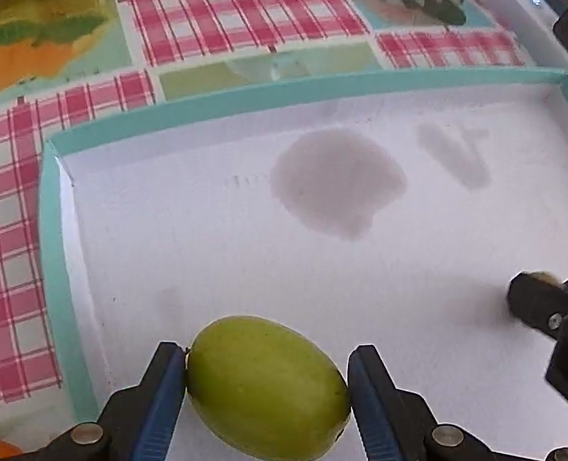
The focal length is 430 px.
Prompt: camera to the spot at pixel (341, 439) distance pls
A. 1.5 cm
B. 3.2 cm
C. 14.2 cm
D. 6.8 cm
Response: C.

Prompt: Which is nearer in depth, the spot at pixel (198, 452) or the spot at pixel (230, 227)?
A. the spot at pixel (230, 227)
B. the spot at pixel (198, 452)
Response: B.

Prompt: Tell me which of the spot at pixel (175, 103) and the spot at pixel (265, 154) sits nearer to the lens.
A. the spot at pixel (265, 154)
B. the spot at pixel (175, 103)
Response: B.

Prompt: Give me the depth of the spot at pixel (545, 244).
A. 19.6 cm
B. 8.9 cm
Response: A.

